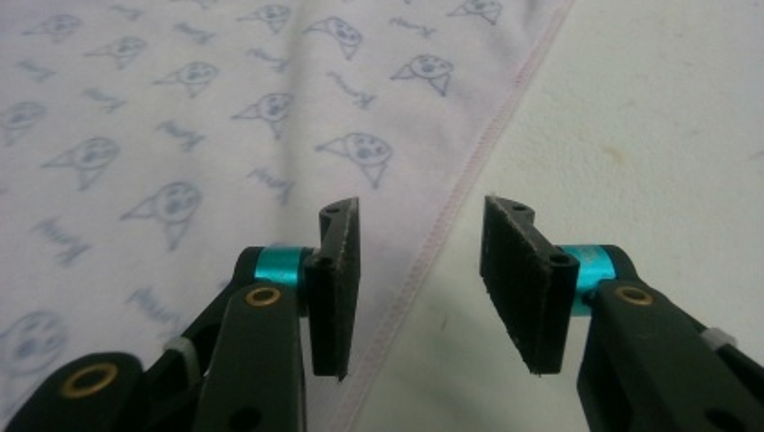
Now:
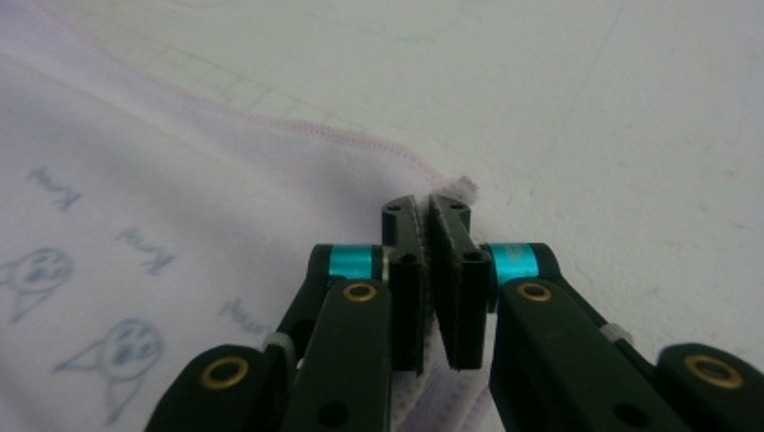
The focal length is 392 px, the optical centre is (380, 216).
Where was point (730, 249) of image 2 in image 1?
[682, 76]
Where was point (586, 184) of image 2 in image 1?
[570, 44]
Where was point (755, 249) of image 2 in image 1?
[700, 75]
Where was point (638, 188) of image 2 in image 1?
[610, 44]
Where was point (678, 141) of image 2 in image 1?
[637, 16]
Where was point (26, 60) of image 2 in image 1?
out of view
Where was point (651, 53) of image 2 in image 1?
out of view
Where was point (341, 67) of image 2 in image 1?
out of view
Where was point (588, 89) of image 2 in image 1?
out of view
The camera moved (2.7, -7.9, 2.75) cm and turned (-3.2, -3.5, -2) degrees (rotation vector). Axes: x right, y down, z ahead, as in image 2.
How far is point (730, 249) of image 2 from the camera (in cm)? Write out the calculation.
Match in image 1: (682, 76)
Lens distortion: small
With the camera's turn undone = (682, 76) rotated by (3.2, 3.5, 2) degrees = (735, 55)
Shift in y = 55 - 249 = -194 px
Pixels from centre = 55 - 216 = -161 px
Depth = (focal length · move down - pixels from centre · move ahead) / shift = (392 · (-7.9) - (-161) · 2.75) / (-194) = (-3096.8 - (-442.75)) / (-194) = -2654.05 / (-194) = 13.7 cm
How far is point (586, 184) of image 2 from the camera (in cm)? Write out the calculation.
Match in image 1: (570, 44)
Lens distortion: small
With the camera's turn undone = (570, 44) rotated by (3.2, 3.5, 2) degrees = (613, 19)
Shift in y = 19 - 184 = -165 px
Pixels from centre = 19 - 216 = -197 px
Depth = (focal length · move down - pixels from centre · move ahead) / shift = (392 · (-7.9) - (-197) · 2.75) / (-165) = (-3096.8 - (-541.75)) / (-165) = -2555.05 / (-165) = 15.5 cm
